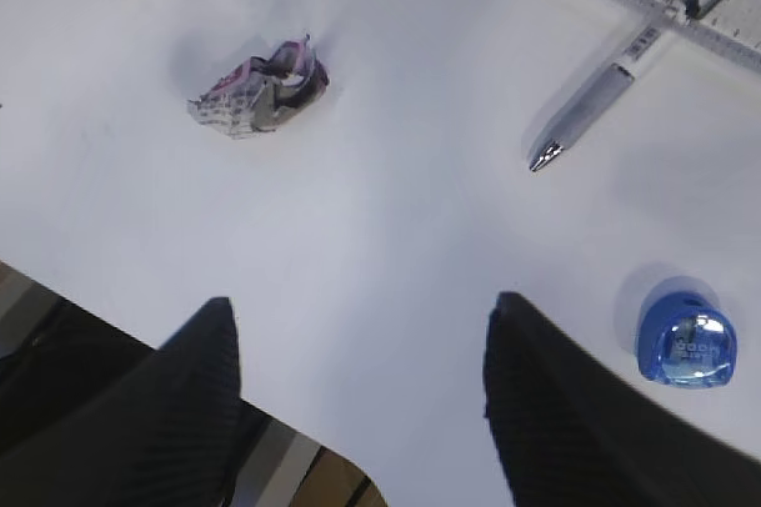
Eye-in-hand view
shift to point the fingers at the blue pencil sharpener: right 144 millimetres, then down 98 millimetres
depth of the blue pencil sharpener: 266 millimetres
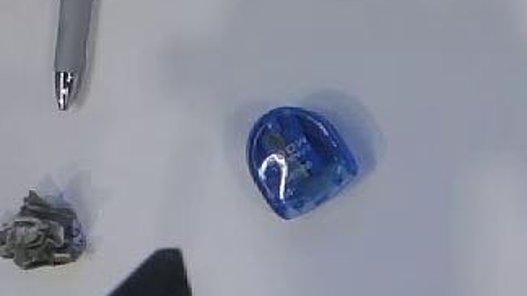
depth of the blue pencil sharpener: 303 millimetres
